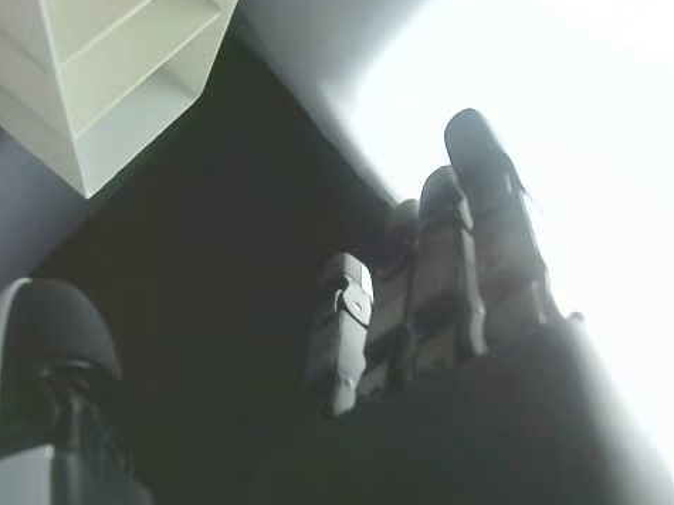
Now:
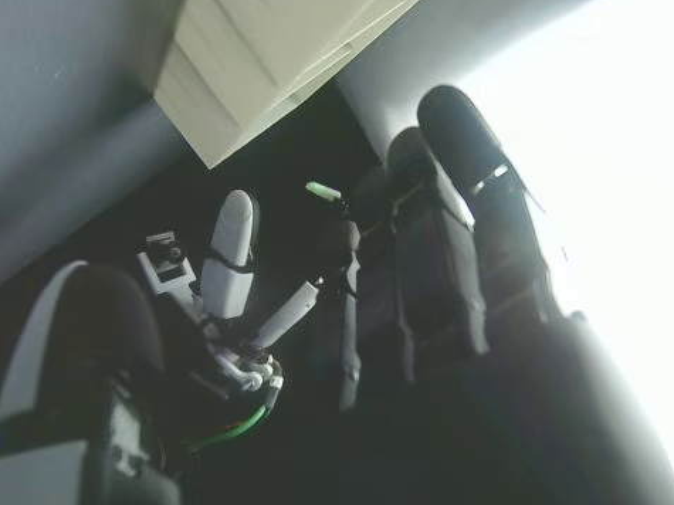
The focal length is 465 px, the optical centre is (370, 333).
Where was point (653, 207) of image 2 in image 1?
[665, 153]
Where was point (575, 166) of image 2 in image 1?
[558, 116]
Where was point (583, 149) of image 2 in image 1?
[565, 93]
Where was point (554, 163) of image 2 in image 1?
[531, 117]
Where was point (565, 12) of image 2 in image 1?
out of view
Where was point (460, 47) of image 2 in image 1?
out of view
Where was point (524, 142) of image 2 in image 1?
[490, 97]
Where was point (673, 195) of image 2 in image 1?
out of view
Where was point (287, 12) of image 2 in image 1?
out of view
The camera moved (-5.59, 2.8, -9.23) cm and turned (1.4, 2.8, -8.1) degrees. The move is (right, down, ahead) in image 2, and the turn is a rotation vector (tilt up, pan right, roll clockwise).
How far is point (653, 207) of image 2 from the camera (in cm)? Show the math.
Same point in image 1: (665, 153)
Lens distortion: small
Corrected for the turn = (665, 153) rotated by (-1.4, -2.8, 8.1) degrees = (652, 211)
Shift in y = 211 - 207 = 4 px, too small to triangulate
Depth ≈ 48.1 cm
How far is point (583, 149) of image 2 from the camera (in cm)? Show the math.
Same point in image 1: (565, 93)
Lens distortion: small
Corrected for the turn = (565, 93) rotated by (-1.4, -2.8, 8.1) degrees = (567, 139)
Shift in x = 567 - 583 = -16 px
Pixels from centre = 567 - 370 = 197 px
Depth = (focal length * move right - pixels from centre * move ahead) / shift = (465 * (-5.59) - 197 * (-9.23)) / (-16) = (-2599.35 - (-1818.31)) / (-16) = -781.04 / (-16) = 48.8 cm
